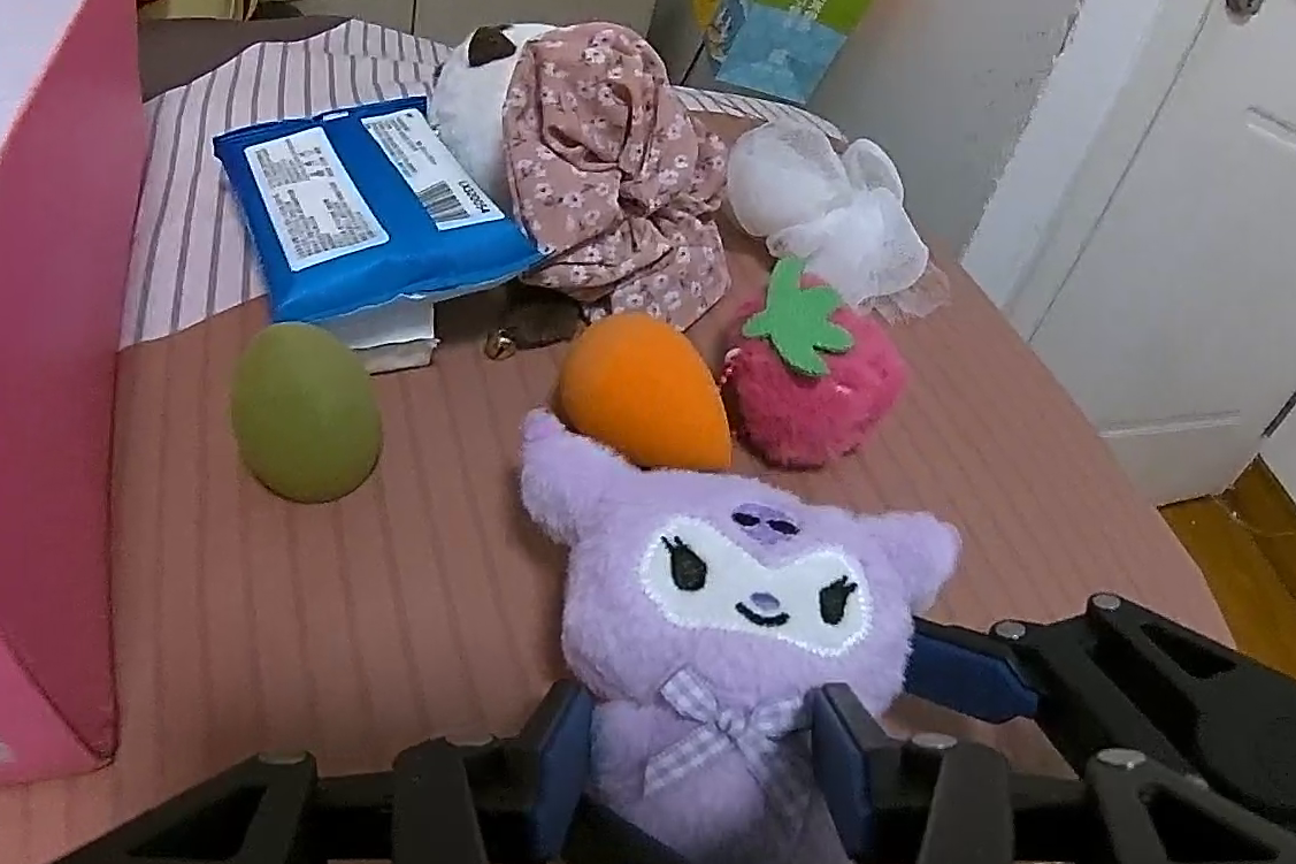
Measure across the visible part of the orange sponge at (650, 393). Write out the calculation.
Physical size ≈ 5.1 cm
Endpoints: (571, 350), (731, 438)
Size in the image = √((731 - 571)² + (438 - 350)²) = 183 px
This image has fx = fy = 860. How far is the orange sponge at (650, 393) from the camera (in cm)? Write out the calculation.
Distance = focal length × physical size / size in the image = 860 × 5.1 / 183 = 24.0 cm
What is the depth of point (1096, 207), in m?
0.728
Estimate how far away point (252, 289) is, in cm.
26.2
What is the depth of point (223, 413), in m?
0.225
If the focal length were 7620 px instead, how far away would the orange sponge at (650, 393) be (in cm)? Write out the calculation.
Distance = focal length × physical size / size in the image = 7620 × 5.1 / 183 = 212.4 cm
